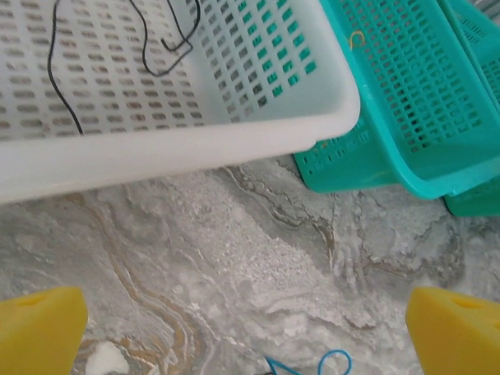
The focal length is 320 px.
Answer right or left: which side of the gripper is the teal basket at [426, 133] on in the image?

right

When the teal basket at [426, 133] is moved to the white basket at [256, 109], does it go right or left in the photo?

left

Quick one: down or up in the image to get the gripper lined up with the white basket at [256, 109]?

up

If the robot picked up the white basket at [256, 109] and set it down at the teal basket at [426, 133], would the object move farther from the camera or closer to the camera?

farther

